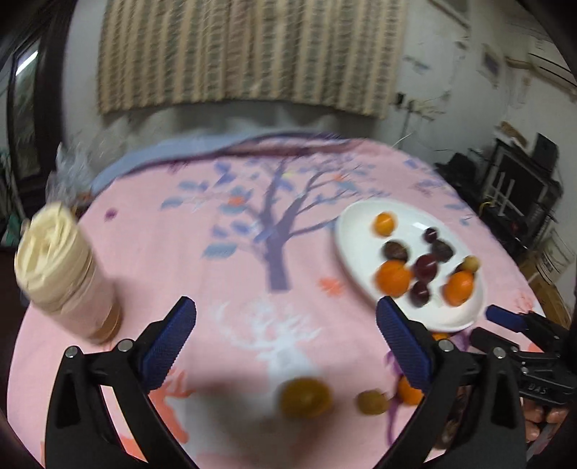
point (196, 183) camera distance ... 38.0cm
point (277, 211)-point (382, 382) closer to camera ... point (382, 382)
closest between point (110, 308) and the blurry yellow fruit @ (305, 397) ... the blurry yellow fruit @ (305, 397)
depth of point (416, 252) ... 31.1cm
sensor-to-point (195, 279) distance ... 23.2cm
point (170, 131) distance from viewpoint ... 91.1cm
